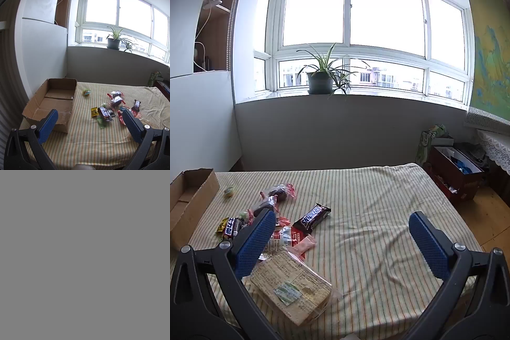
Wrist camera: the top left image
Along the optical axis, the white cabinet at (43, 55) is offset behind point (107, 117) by 5.2 inches.
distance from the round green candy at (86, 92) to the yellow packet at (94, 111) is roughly 4.7 inches
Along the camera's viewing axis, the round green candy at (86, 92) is 15.3 inches out.
